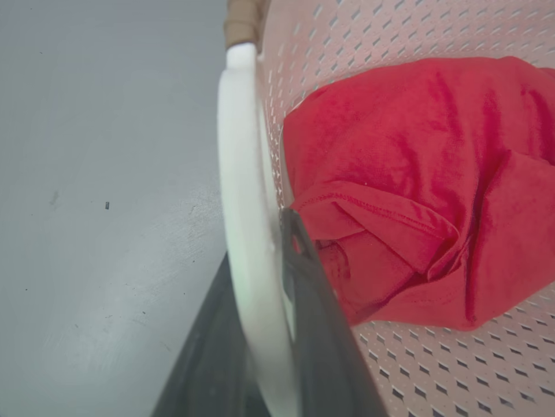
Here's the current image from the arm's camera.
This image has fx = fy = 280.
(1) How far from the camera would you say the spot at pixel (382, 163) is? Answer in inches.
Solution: The spot at pixel (382, 163) sits 8.5 in from the camera.
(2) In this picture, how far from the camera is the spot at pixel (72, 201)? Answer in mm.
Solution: The depth of the spot at pixel (72, 201) is 390 mm.
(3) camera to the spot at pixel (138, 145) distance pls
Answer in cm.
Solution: In this image, the depth of the spot at pixel (138, 145) is roughly 39.9 cm.
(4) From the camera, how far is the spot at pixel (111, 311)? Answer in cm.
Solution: In camera coordinates, the spot at pixel (111, 311) has a depth of 39.2 cm.
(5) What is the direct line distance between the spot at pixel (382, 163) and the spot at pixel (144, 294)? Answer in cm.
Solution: Straight-line distance, the spot at pixel (382, 163) to the spot at pixel (144, 294): 35.8 cm.
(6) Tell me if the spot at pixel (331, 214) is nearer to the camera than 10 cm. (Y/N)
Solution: N
